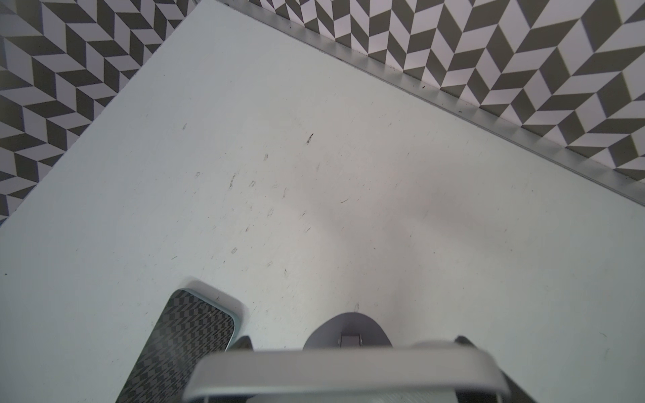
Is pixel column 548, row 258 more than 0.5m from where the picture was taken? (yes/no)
no
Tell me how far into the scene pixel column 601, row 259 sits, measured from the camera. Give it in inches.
Looks like 8.3in.
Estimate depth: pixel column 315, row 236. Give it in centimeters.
Roughly 22.8cm from the viewpoint.
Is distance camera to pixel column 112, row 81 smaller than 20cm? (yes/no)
no
